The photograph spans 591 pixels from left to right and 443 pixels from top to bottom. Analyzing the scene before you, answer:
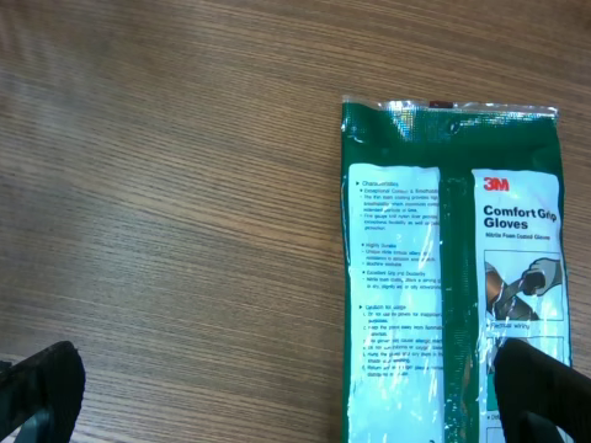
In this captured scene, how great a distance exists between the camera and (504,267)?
0.735 feet

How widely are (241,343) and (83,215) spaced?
117 mm

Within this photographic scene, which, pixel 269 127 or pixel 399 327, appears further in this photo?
pixel 269 127

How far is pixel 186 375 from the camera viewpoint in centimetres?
22.1

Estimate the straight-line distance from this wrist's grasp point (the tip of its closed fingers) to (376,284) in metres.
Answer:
0.133

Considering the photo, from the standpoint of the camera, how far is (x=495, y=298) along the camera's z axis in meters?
0.221

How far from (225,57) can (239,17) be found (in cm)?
2.8

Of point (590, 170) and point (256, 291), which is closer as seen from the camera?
point (256, 291)

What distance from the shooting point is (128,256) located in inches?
8.96

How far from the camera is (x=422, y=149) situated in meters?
0.239

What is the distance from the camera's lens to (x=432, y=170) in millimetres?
234

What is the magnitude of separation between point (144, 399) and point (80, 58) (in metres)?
0.204

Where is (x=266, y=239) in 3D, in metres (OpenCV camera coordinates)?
(-0.017, 0.010, 0.234)

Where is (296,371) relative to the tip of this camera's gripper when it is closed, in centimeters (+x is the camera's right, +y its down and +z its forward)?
(0.2, 5.0, 13.0)

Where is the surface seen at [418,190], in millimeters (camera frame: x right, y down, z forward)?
(70, -18, 230)

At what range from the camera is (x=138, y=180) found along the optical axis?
9.19 inches

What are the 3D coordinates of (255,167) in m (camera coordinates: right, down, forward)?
(-0.024, -0.032, 0.239)

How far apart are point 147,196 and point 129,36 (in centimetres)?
10.1

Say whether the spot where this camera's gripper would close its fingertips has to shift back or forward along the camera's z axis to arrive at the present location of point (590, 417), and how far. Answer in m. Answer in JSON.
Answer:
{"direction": "back", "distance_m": 0.029}

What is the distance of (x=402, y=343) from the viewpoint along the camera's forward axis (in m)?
0.215

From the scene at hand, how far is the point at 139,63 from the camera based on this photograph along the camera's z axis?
242 mm

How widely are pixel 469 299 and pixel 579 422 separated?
159mm

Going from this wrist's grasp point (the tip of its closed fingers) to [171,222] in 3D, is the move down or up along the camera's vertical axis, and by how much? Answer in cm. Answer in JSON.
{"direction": "up", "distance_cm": 3.4}

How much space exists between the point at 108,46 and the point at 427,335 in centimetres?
25.3

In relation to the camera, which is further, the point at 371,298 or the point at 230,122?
the point at 230,122
